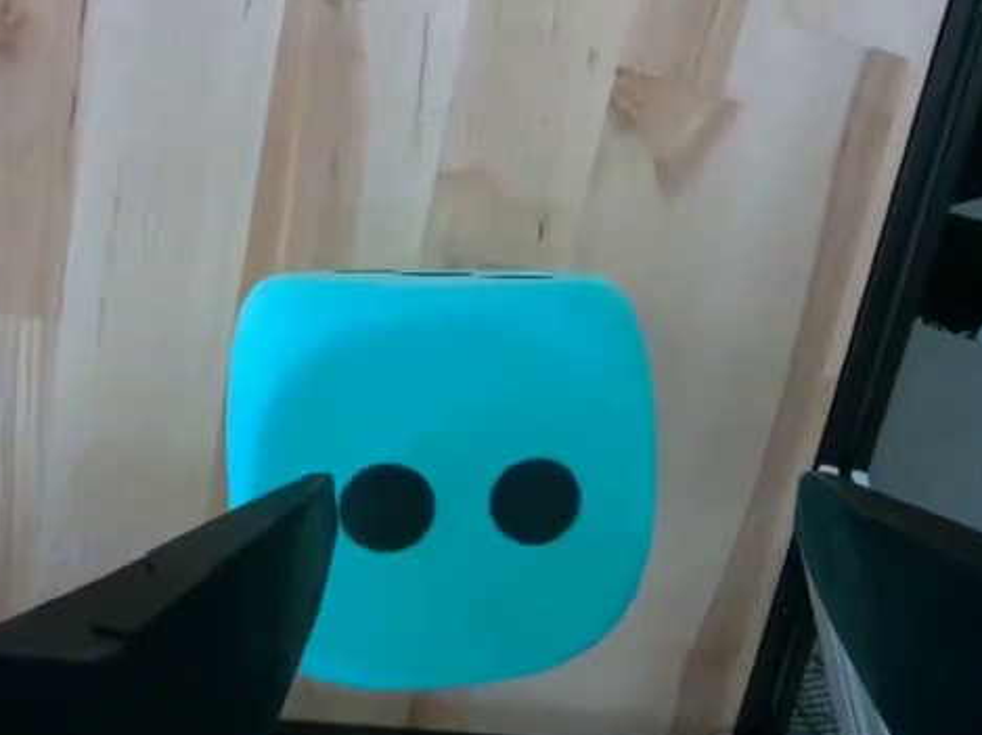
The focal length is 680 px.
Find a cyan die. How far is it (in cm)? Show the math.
Location: (449, 386)
Edges: (229, 480), (654, 480)
Size in the image = 654 - 229 = 425 px
Actual size ≈ 7.6 cm
Depth = focal length * actual size / size in the image = 680 * 7.6 / 425 = 12.2 cm
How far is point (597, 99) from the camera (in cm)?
18.8
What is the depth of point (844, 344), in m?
0.215
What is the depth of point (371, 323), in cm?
11.5
